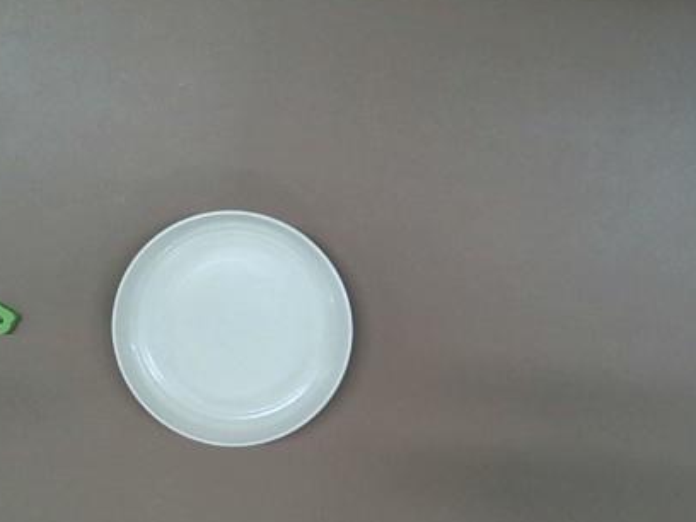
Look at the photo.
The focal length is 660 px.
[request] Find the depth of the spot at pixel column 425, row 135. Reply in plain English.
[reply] About 559 mm from the camera.
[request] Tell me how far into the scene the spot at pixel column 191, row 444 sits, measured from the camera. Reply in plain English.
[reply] Maybe 570 mm.
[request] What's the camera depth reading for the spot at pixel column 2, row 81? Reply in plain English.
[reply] Close to 538 mm.
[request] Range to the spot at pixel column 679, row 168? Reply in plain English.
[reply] It's about 572 mm away.
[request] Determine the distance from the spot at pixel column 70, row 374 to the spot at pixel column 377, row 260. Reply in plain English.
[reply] About 286 mm apart.
